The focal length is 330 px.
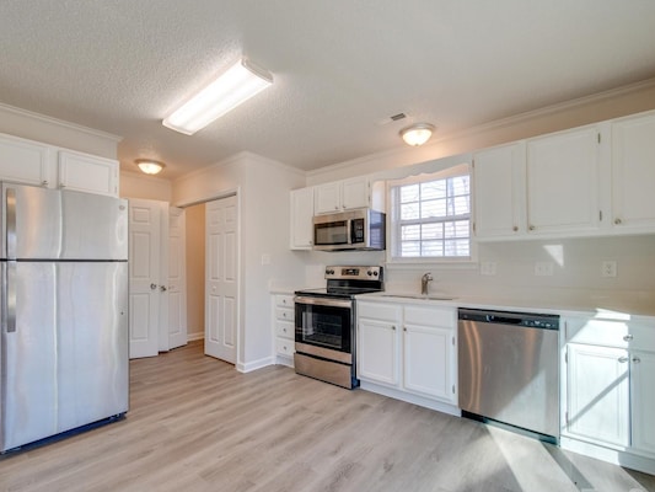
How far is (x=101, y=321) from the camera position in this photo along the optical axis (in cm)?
249

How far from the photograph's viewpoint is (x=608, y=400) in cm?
210

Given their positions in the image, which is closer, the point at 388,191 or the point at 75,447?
the point at 75,447

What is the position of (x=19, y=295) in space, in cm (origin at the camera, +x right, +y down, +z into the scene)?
(-212, 35, 212)

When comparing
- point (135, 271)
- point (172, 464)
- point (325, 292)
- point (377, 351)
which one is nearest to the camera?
point (172, 464)

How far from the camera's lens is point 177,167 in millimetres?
4457

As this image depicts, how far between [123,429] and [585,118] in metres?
4.48

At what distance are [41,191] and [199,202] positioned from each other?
8.03 ft

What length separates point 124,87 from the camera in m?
2.48

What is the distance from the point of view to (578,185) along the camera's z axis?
254 cm

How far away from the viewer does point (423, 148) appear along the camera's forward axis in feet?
12.2

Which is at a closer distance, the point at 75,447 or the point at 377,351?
the point at 75,447

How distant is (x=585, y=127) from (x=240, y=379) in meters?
3.85

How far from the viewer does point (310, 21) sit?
6.21 feet

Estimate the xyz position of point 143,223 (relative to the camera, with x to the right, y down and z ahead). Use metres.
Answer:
(-2.66, -0.31, 4.59)

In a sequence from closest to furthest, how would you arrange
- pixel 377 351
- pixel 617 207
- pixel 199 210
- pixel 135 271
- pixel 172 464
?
pixel 172 464 → pixel 617 207 → pixel 377 351 → pixel 135 271 → pixel 199 210

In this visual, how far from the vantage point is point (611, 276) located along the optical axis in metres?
2.62

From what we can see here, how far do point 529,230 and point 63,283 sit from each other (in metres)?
3.63

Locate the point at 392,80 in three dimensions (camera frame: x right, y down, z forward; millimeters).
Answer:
(469, -1203, 2497)

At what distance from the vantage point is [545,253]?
2.88 metres

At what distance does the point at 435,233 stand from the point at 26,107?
393 cm

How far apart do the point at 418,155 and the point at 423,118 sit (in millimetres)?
651

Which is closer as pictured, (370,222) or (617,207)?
(617,207)
